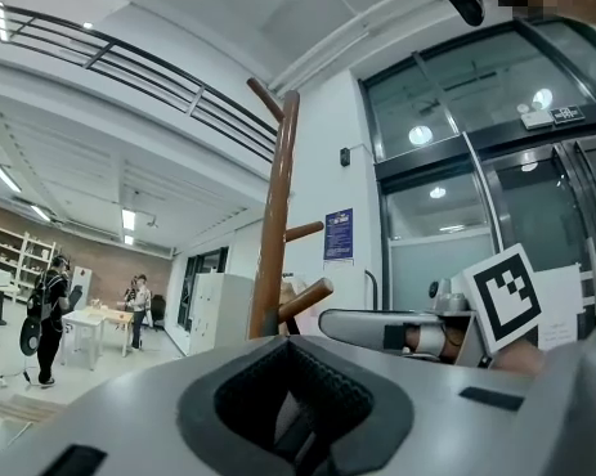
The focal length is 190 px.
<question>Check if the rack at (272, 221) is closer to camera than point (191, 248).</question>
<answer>Yep.</answer>
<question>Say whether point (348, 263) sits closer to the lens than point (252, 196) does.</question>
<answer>Yep.</answer>
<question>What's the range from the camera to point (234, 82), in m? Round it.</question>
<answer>2.5 m.</answer>
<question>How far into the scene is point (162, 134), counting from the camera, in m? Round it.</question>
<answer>1.4 m.</answer>
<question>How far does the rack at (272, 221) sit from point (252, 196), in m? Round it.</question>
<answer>1.9 m.</answer>
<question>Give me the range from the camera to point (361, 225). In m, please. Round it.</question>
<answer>1.6 m.</answer>
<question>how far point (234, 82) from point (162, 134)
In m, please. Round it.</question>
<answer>1.8 m.</answer>
